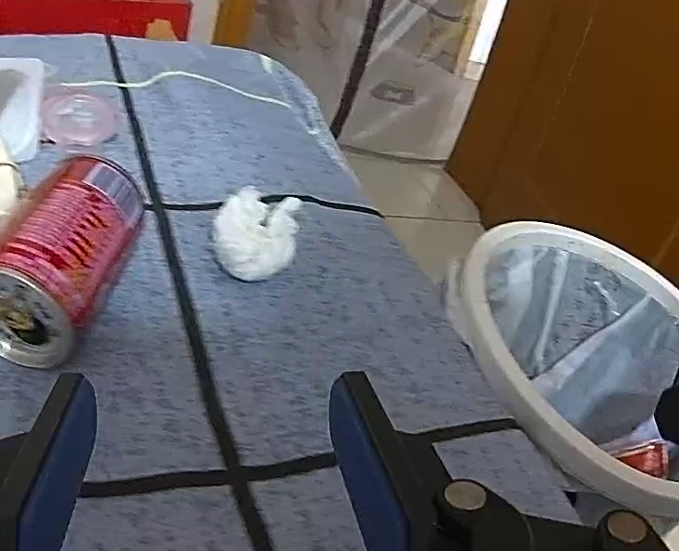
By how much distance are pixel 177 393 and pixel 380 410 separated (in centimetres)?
12.7

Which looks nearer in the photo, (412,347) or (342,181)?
(412,347)

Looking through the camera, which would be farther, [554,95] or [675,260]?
[554,95]

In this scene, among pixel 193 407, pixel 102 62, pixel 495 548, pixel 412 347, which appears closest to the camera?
pixel 495 548

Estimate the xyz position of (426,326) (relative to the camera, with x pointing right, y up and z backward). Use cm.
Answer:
(4.5, -2.6, -28.8)

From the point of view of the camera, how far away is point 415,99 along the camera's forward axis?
5.168 ft

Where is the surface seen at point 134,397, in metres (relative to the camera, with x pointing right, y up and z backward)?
(-0.075, -0.047, -0.201)

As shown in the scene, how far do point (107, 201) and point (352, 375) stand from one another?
149 mm

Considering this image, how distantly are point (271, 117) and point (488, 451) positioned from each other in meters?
0.307

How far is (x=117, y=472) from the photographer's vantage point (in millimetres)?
176

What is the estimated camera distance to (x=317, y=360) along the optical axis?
24.7cm

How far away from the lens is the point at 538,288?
0.442 meters

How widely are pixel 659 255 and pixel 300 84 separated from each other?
697mm

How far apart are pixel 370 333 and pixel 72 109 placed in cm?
21.2

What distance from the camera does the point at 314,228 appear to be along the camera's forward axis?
313 mm

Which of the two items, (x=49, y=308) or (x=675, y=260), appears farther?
(x=675, y=260)

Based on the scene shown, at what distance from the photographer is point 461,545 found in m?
0.076

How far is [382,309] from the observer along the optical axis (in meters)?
0.286

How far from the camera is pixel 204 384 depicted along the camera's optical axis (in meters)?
0.219

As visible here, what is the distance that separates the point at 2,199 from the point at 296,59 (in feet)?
4.165

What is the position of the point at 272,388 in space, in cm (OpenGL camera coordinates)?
(-2.6, -4.6, -22.8)

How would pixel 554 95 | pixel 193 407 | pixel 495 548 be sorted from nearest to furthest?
pixel 495 548, pixel 193 407, pixel 554 95

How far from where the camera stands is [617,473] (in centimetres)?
24.5
